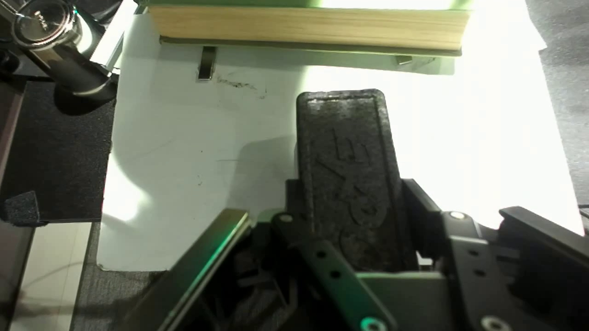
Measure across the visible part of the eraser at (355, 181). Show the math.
Actual span ~ 4.5 cm
Endpoints: (302, 192), (398, 173)
Span in the image = sqrt((398 - 302)**2 + (192 - 173)**2) = 98 px
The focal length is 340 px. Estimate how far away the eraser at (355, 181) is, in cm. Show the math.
Depth = focal length * actual span / span in the image = 340 * 4.5 / 98 = 15.6 cm
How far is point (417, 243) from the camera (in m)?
0.14
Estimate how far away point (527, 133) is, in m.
0.21
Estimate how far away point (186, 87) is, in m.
0.25
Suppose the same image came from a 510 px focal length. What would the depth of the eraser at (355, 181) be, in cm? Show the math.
Depth = focal length * actual span / span in the image = 510 * 4.5 / 98 = 23.4 cm
